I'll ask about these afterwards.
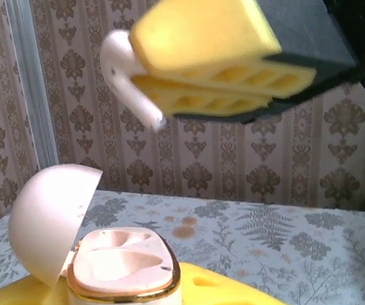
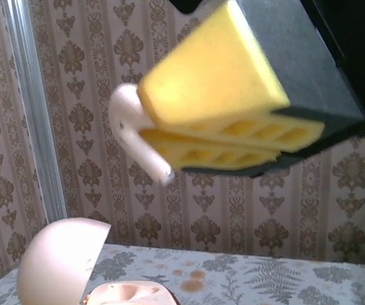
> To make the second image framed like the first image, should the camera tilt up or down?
down
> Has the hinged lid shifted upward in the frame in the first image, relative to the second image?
yes
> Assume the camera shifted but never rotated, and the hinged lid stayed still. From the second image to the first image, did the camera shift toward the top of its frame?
no
